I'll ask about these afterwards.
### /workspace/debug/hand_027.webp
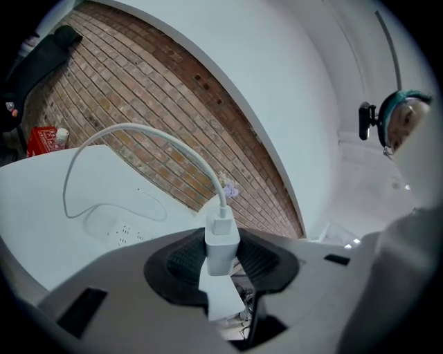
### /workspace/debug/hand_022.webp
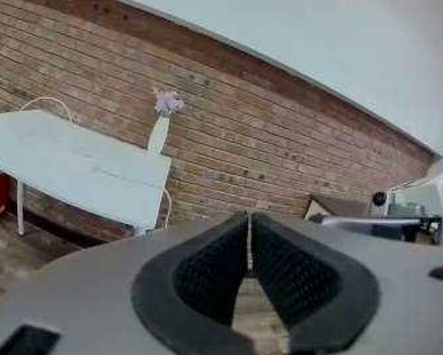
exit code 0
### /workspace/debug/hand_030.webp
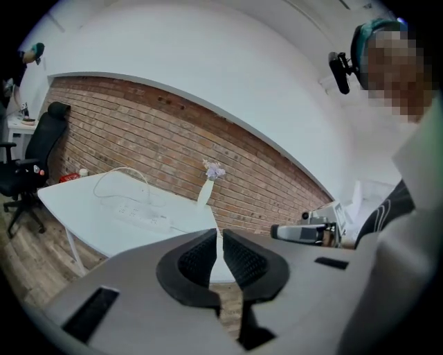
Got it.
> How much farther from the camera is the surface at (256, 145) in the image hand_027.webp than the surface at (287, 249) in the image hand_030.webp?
68.6 centimeters
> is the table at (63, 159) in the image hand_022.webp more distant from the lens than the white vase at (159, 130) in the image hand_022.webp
No
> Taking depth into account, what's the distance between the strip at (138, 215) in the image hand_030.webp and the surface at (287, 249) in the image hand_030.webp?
46.9 centimeters
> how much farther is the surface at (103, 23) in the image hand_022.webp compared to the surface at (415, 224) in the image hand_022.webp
65.7 centimeters
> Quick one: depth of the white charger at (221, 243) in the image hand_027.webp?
8.4 centimeters
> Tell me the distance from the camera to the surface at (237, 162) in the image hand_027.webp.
72.4 centimeters
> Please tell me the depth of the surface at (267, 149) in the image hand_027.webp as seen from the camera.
70.8 centimeters
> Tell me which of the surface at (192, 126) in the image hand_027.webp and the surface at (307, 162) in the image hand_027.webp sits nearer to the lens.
The surface at (192, 126) in the image hand_027.webp
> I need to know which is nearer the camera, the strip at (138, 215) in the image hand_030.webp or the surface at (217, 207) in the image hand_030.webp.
The strip at (138, 215) in the image hand_030.webp
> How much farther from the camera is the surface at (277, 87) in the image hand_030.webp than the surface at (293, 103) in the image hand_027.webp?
11.3 centimeters
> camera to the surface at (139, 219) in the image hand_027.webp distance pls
29.6 centimeters
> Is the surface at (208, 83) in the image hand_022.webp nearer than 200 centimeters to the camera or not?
Yes
